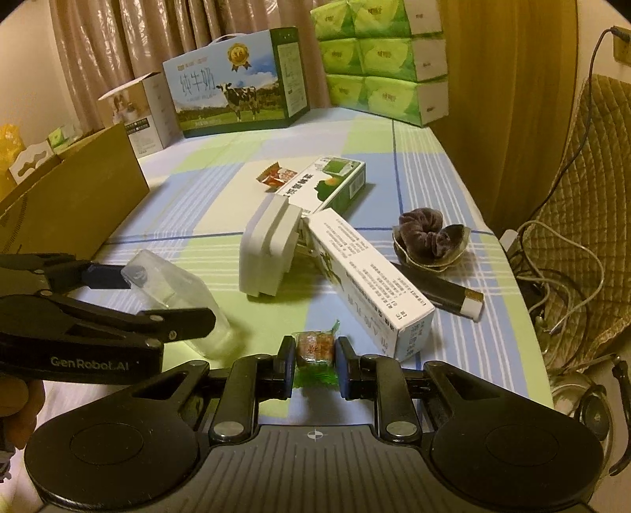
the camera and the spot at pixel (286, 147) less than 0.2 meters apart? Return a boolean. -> false
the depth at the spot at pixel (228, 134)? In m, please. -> 0.551 meters
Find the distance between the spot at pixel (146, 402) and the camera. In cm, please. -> 6.0 centimeters
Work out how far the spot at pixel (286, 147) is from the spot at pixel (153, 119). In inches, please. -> 13.7 inches
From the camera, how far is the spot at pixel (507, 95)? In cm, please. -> 48.9 centimeters
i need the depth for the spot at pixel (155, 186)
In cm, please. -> 42.8 centimeters
